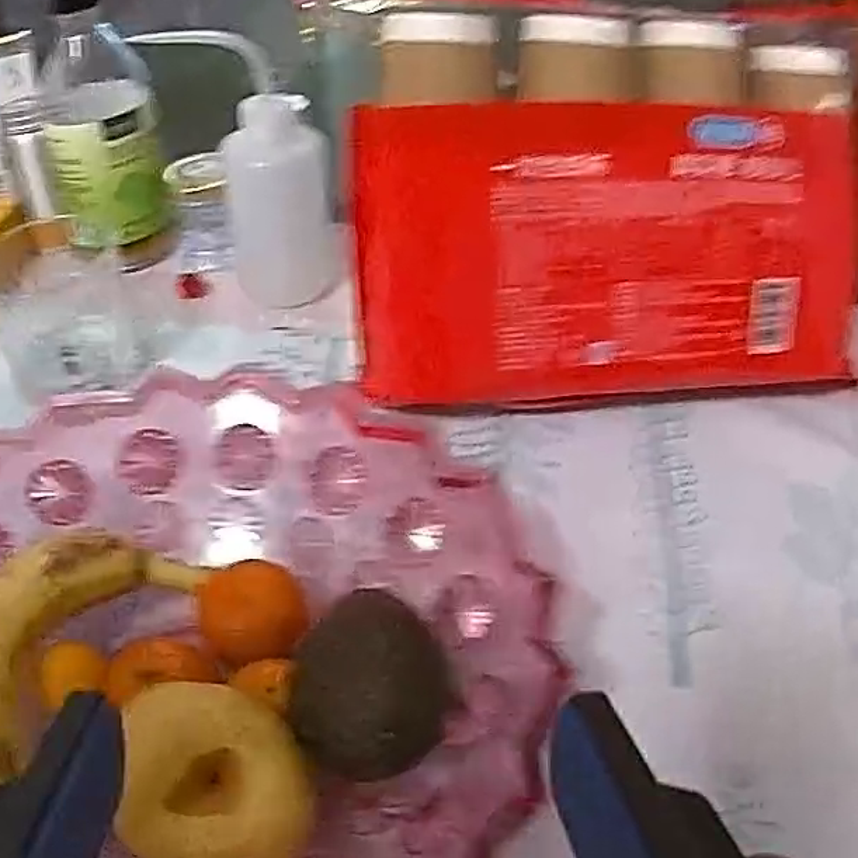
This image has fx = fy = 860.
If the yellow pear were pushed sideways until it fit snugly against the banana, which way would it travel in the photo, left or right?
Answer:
left
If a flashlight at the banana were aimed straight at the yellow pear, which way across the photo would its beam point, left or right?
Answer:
right
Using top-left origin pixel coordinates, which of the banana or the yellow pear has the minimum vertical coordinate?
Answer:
the banana
